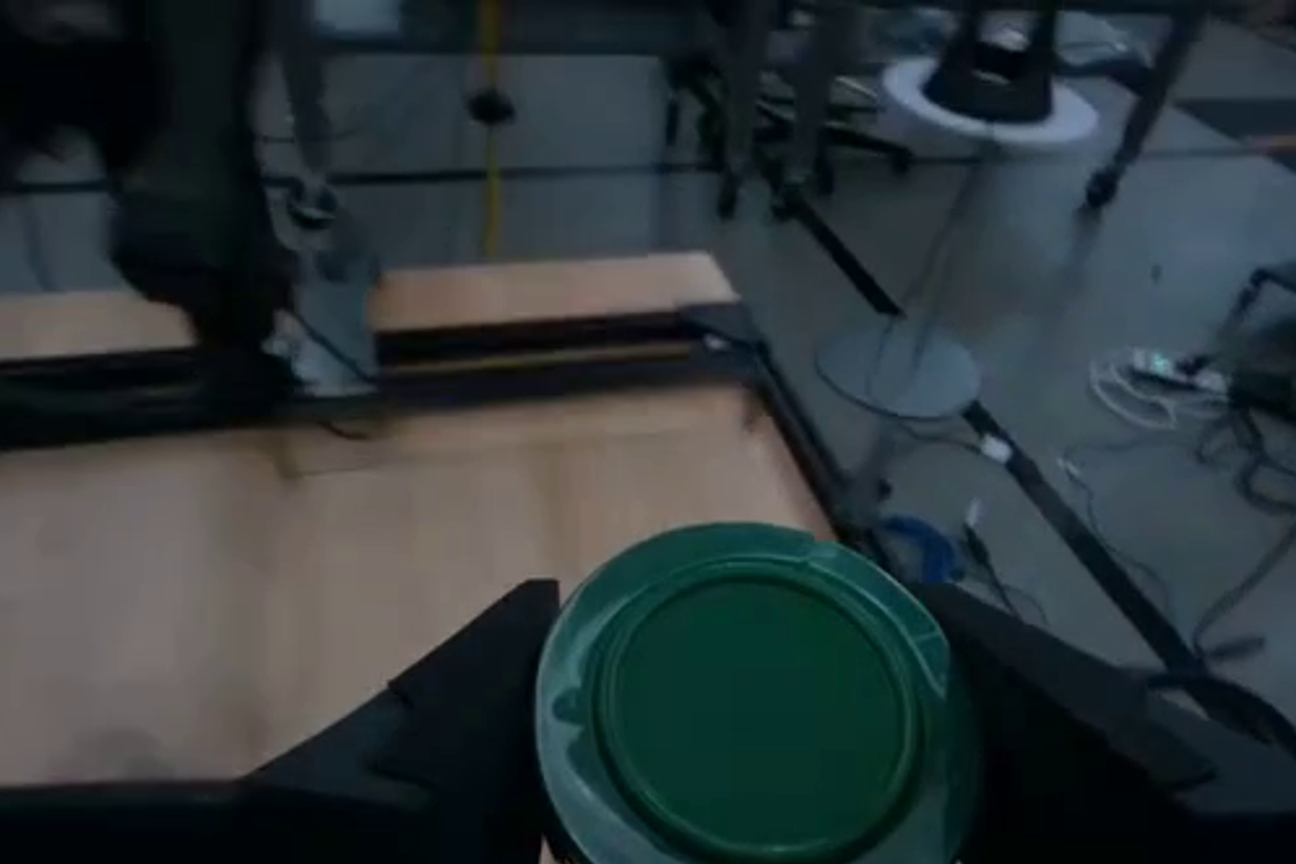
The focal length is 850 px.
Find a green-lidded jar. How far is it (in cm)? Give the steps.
Pixel: (761, 745)
Edges: (537, 729), (974, 729)
Apparent size = 974 - 537 = 437 px
Real size ≈ 4.3 cm
Depth = focal length · real size / apparent size = 850 · 4.3 / 437 = 8.4 cm
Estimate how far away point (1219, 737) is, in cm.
6.5
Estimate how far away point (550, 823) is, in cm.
7.7
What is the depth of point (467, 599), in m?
0.487
